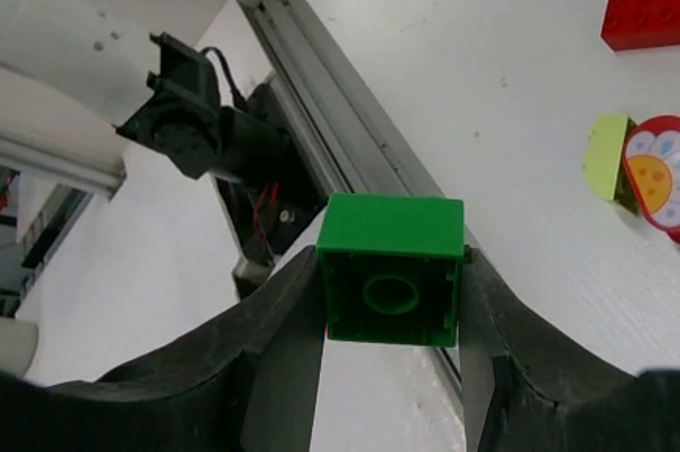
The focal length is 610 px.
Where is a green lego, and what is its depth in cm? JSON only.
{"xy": [390, 253], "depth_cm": 13.1}
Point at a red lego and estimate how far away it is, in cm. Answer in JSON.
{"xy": [677, 11], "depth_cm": 33.0}
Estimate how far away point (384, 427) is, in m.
0.388
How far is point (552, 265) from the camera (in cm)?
35.2
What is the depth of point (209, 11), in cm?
76.0
